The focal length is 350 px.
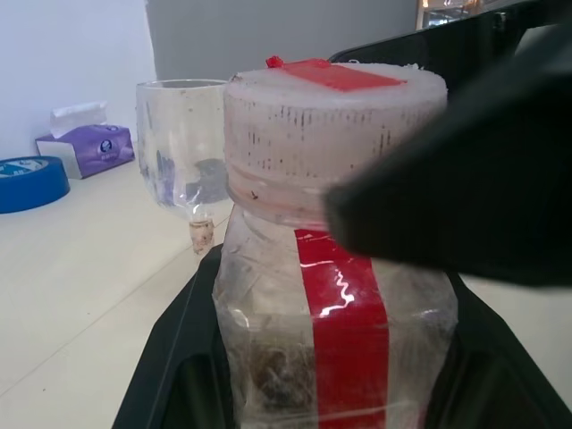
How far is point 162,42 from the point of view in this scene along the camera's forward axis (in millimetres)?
770

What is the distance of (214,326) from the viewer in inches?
2.41

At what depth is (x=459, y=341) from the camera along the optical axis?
0.06 metres

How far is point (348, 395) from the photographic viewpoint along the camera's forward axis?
2.37 inches

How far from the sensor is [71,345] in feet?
0.83

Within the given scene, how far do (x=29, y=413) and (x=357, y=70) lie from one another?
0.26m

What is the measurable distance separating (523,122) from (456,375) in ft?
0.14

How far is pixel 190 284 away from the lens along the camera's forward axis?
2.78 inches

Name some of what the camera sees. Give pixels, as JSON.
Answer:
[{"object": "bottle", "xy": [334, 295]}, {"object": "wine glass", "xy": [179, 142]}]

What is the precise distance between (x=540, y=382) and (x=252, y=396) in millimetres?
49

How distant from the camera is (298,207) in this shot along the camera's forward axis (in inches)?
2.39

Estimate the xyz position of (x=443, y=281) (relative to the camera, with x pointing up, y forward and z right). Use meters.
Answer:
(-0.013, 0.067, 0.030)

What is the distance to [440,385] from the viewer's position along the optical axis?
62 mm

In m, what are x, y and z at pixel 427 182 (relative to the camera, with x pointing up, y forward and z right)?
(0.005, 0.057, 0.023)

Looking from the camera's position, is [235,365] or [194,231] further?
[194,231]

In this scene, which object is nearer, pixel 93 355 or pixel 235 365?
pixel 235 365

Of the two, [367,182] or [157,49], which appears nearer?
[367,182]

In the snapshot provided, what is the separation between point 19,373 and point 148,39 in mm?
749
